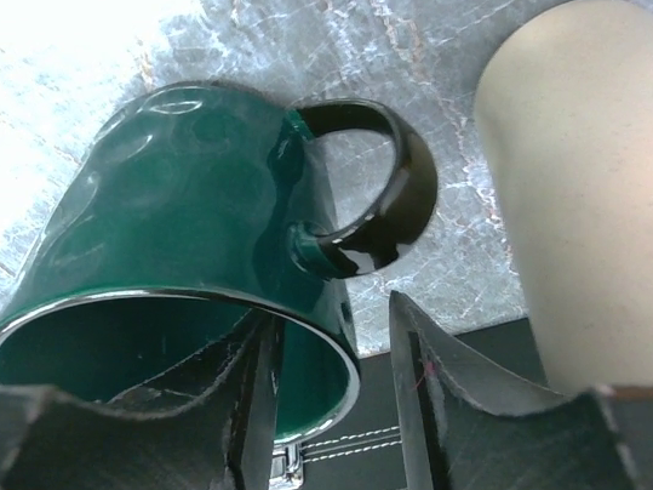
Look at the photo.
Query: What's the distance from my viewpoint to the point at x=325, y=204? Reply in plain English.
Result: The range from the camera to the point at x=325, y=204 is 0.142 m.
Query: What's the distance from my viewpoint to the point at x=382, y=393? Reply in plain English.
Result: The range from the camera to the point at x=382, y=393 is 0.263 m.
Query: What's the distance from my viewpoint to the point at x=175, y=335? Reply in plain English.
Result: The range from the camera to the point at x=175, y=335 is 0.165 m.
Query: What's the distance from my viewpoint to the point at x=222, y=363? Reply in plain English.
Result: The range from the camera to the point at x=222, y=363 is 0.091 m.
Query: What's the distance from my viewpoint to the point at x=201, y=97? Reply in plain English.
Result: The range from the camera to the point at x=201, y=97 is 0.139 m.
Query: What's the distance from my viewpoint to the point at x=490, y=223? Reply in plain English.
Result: The range from the camera to the point at x=490, y=223 is 0.204 m.
